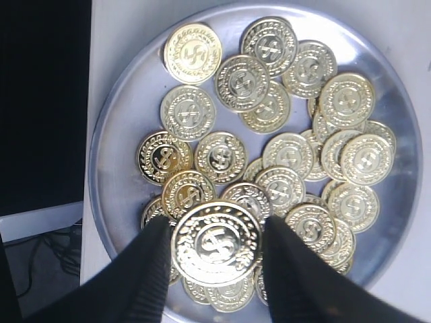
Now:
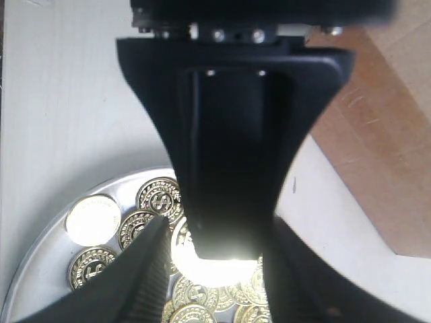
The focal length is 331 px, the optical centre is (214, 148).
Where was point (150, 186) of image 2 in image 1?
[260, 25]
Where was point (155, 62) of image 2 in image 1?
moved
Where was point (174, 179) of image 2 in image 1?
[290, 22]
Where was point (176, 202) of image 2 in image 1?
[286, 52]
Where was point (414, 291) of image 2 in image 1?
out of view
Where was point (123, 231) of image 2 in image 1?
[222, 74]
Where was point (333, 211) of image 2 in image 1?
out of view
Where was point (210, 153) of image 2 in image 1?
moved
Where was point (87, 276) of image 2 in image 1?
[179, 115]
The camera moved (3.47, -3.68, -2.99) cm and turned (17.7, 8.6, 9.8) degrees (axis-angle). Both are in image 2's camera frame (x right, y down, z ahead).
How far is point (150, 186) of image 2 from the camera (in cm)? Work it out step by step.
In image 1: (260, 25)
Lens distortion: small
With the camera's turn undone = (260, 25) rotated by (-17.7, -8.6, -9.8) degrees = (197, 131)
Parallax in y = 131 - 186 = -55 px
Pixels from centre = 131 - 148 = -17 px
Depth = (focal length * move down - pixels from centre * move ahead) / parallax = (331 * (-3.68) - (-17) * (-2.99)) / (-55) = (-1218.08 - 50.83) / (-55) = -1268.91 / (-55) = 23.1 cm
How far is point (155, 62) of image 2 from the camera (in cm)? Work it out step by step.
In image 1: it moved, so can't triangulate
Depth ~ 6.8 cm
